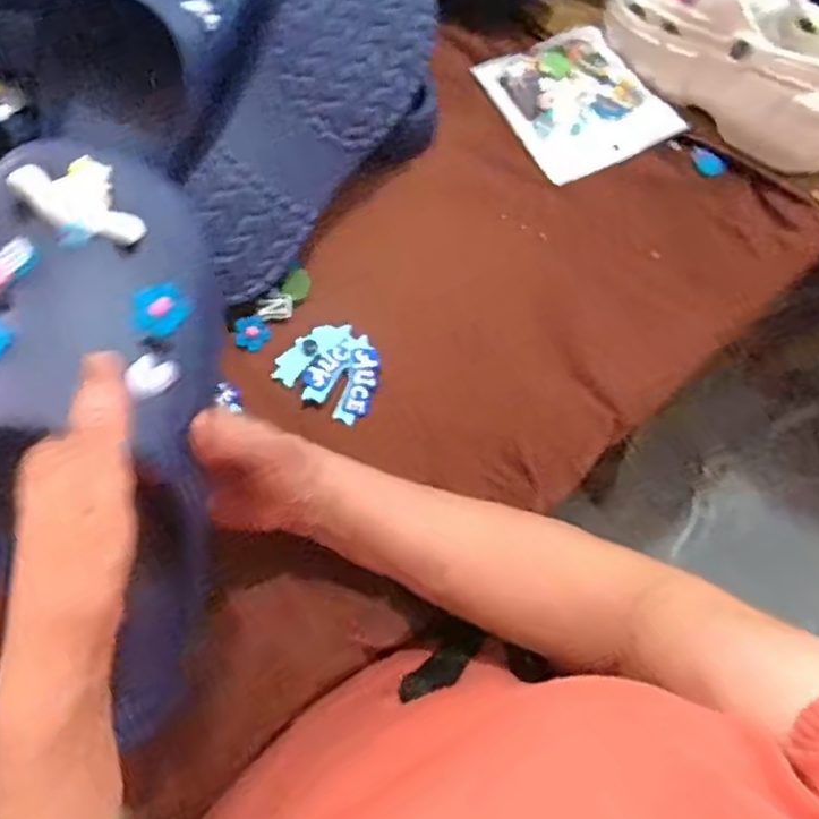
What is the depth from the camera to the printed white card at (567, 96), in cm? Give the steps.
Edges: (472, 71), (686, 129)
Physical size parallel to the image plane ≈ 18.5 cm
Apparent size = √((686 − 472)² + (129 − 71)²) = 222 px
Focal length ≈ 790 px
Depth = focal length × physical size ÷ apparent size = 790 × 18.5 ÷ 222 = 65.8 cm
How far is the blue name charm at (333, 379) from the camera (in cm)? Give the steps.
Edges: (290, 346), (370, 411)
Physical size parallel to the image plane ≈ 7.0 cm
Apparent size = √((370 − 290)² + (411 − 346)²) = 103 px
Depth = focal length × physical size ÷ apparent size = 790 × 7.0 ÷ 103 = 53.7 cm
